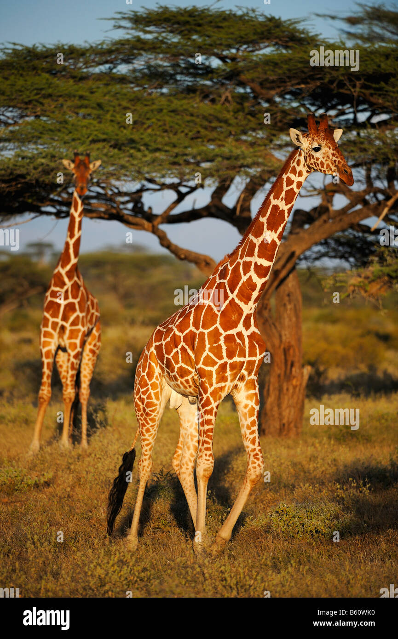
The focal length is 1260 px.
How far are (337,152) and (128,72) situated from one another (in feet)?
36.3

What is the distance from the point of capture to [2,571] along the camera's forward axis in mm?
9234

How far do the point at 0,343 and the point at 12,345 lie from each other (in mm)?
421

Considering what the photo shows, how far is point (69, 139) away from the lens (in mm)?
18906

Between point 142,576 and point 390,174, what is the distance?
40.3 ft

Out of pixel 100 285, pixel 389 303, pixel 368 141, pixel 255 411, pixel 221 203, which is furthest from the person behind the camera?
pixel 100 285

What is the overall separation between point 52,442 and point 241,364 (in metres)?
8.56

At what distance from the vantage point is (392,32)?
1902 centimetres

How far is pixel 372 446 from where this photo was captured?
1809 cm

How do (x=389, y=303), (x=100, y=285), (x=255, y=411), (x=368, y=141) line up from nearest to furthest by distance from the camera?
(x=255, y=411) < (x=368, y=141) < (x=389, y=303) < (x=100, y=285)

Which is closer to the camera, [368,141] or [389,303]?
[368,141]

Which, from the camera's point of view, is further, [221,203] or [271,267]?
[221,203]

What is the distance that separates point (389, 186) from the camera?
2009 centimetres

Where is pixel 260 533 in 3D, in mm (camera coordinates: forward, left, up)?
(11281, -550, -1919)

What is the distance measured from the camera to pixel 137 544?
10711mm

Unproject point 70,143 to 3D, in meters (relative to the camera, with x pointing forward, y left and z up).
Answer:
(19.22, 1.96, 2.69)

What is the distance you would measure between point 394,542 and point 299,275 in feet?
76.5

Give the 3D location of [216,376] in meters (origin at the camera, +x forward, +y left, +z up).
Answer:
(10.17, -0.15, -0.46)

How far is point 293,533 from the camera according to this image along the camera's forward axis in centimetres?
1116

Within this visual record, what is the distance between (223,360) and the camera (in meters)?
10.2

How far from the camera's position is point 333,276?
813 inches

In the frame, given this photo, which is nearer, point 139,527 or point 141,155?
point 139,527

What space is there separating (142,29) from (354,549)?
36.2 ft
